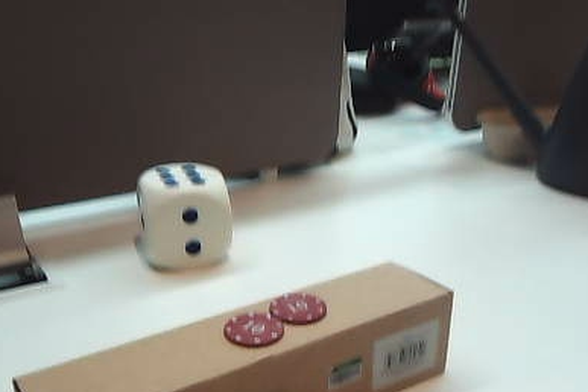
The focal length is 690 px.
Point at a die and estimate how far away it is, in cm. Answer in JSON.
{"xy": [183, 196], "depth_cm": 63.3}
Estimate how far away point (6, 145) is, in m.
0.699
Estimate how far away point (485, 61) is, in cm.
90.7
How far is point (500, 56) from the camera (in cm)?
97.6
